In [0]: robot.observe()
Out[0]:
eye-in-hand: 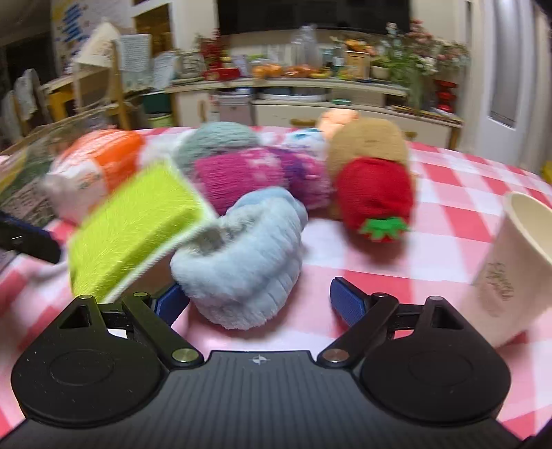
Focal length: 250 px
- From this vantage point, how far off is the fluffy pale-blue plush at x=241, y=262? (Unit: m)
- 0.124 meters.
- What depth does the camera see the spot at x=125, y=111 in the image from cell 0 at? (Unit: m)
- 1.381 meters.
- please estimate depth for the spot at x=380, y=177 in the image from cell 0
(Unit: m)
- 0.174 meters.
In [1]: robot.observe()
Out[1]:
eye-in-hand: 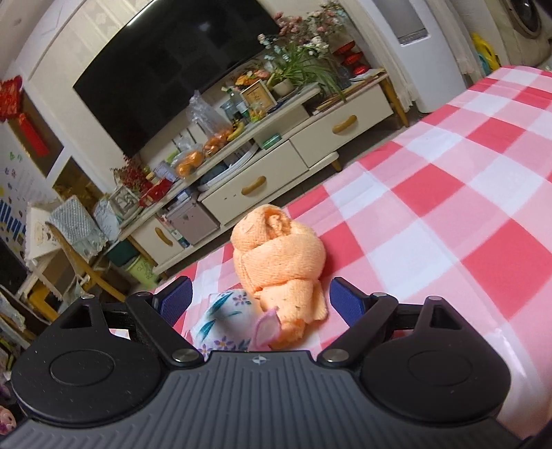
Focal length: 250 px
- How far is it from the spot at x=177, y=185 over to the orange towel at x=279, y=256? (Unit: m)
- 1.118 meters.
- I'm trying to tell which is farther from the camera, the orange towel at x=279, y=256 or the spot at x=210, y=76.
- The spot at x=210, y=76.
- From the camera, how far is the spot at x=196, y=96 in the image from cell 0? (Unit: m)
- 1.323 meters.
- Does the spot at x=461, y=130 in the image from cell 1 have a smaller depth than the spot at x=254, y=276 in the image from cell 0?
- No.
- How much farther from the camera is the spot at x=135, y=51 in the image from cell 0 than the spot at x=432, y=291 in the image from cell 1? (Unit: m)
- 1.093 meters.
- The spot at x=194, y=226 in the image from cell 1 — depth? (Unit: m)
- 1.264 meters.
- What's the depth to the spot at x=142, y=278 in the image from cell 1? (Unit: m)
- 1.507 meters.
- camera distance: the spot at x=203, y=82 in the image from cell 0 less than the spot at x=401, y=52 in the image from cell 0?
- No.
